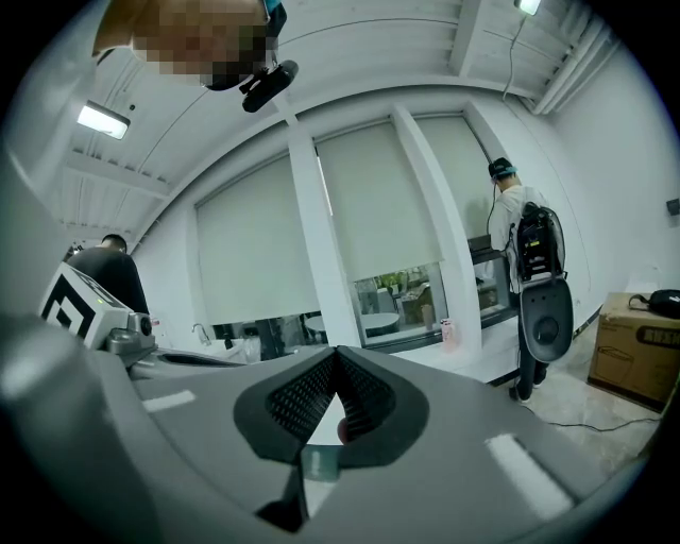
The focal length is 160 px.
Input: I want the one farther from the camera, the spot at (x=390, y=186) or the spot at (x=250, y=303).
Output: the spot at (x=250, y=303)
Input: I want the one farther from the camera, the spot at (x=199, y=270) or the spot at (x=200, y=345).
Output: the spot at (x=199, y=270)
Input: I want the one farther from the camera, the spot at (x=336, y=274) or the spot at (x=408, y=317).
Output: the spot at (x=408, y=317)
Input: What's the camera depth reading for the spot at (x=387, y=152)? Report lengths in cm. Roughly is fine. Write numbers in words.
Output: one hundred twenty-three centimetres
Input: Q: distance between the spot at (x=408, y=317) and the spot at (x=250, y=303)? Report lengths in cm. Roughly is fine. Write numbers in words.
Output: one hundred fifty-seven centimetres
